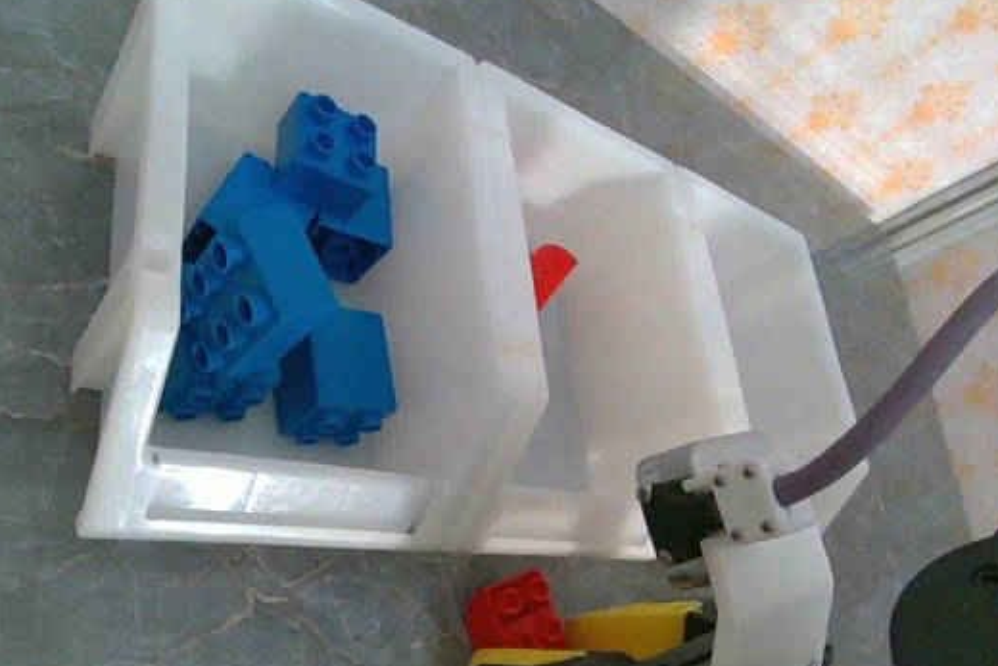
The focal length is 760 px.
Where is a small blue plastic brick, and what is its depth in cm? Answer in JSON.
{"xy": [323, 144], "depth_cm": 26.1}
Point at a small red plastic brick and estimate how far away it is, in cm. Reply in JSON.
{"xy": [511, 615], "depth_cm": 28.9}
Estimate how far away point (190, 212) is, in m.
0.281
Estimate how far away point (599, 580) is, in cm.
35.3
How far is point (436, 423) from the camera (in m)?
0.260
